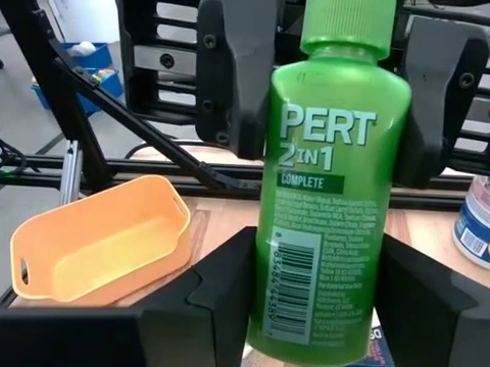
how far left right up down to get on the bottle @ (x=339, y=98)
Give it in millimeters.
right by 3, up by 47
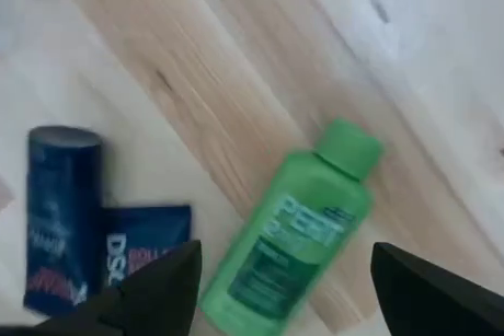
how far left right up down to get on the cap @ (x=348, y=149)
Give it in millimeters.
right by 24, up by 26
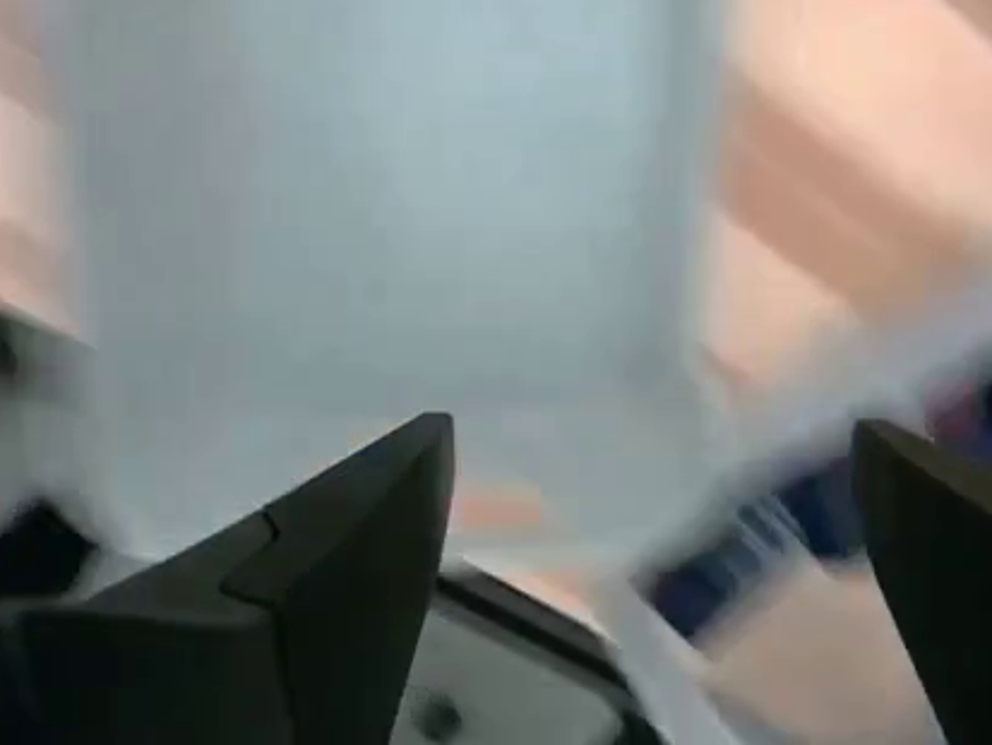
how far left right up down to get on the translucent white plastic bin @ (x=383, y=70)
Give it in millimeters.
left by 67, up by 43
